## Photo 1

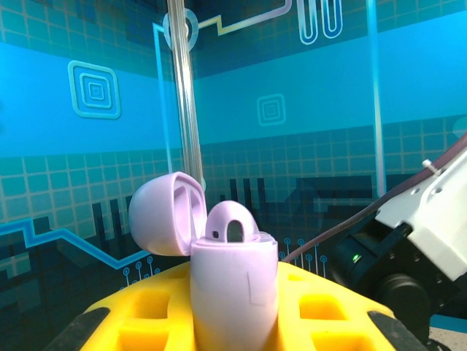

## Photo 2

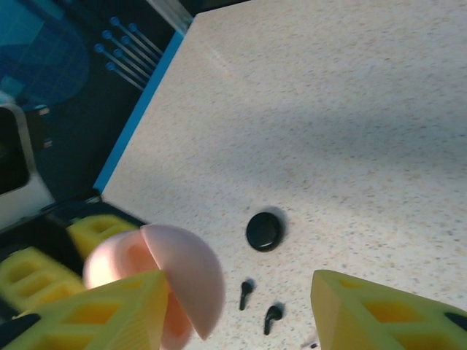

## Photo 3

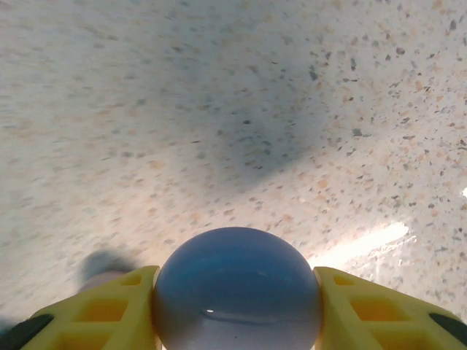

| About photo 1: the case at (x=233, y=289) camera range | 2 inches |
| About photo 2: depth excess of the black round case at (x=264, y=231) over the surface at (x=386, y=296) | 11 inches |
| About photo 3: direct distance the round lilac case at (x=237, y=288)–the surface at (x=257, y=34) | 4 inches |
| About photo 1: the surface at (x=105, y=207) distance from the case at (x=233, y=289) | 25 inches |
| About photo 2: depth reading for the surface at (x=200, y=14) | 28 inches |
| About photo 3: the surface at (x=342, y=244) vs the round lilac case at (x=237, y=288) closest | The round lilac case at (x=237, y=288) |
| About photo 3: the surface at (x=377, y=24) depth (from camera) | 4 inches |
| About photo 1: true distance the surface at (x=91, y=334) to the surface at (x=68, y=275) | 23 inches |
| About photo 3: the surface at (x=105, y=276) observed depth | 6 inches |
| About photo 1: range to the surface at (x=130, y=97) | 27 inches |
